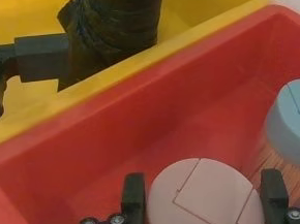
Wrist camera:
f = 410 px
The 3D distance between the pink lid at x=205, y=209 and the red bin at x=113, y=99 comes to 8 cm.
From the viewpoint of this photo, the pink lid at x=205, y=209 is 16 cm away.
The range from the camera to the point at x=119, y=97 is 21 cm.
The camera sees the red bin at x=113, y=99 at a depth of 21 cm.
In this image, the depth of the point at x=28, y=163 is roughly 19 cm.
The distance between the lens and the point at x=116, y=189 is 25 cm.
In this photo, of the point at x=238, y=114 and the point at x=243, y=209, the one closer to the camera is the point at x=243, y=209.
